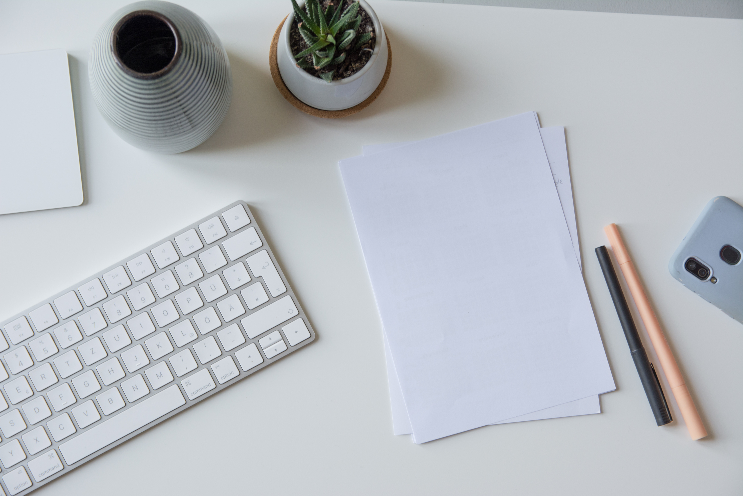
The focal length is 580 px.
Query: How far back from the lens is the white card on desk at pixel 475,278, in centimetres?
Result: 42.9 centimetres
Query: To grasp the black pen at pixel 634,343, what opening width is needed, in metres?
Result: 0.009 metres
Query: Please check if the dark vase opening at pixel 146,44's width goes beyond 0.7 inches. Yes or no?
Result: yes
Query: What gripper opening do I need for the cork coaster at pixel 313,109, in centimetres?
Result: 7.8 centimetres
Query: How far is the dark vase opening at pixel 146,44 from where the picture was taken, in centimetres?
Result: 36.9 centimetres
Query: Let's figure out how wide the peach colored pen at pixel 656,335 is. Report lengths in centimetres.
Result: 1.0 centimetres
